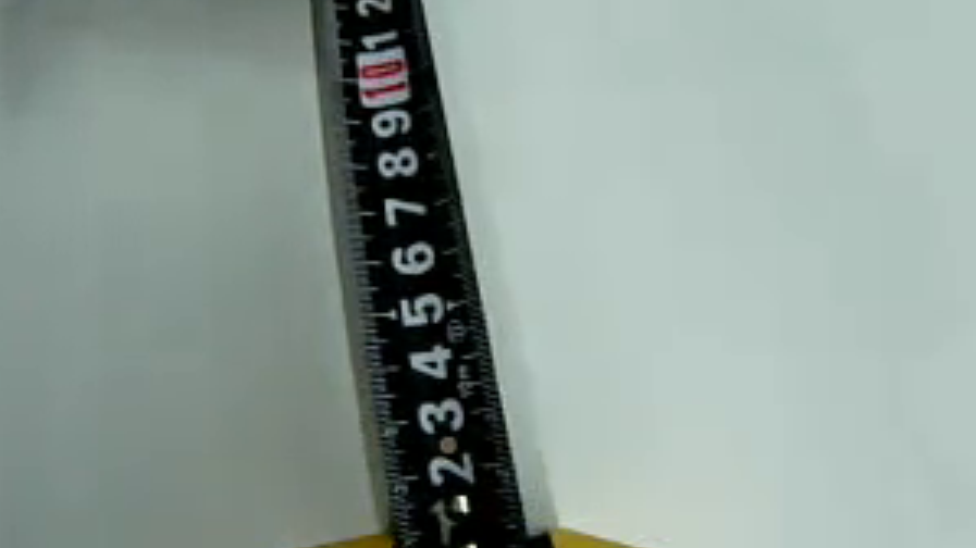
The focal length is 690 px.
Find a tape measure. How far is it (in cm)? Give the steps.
Pixel: (422, 347)
Opposite edges: (345, 257), (464, 234)
Apparent size = sqrt((464 - 345)**2 + (257 - 234)**2) = 121 px
Actual size ~ 2.2 cm
Distance from the camera = focal length * actual size / apparent size = 690 * 2.2 / 121 = 12.5 cm
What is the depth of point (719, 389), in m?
0.14
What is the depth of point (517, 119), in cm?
15.5
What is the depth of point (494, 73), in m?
0.16
